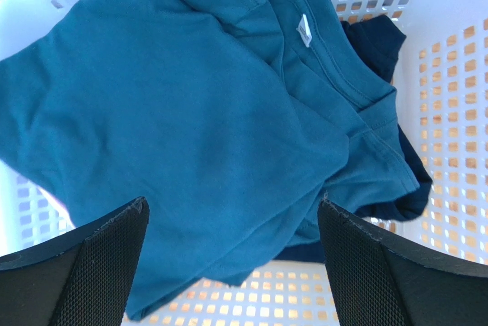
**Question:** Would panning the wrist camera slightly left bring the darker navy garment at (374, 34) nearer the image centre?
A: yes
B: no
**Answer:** B: no

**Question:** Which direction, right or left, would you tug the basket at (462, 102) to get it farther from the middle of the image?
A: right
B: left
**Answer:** A: right

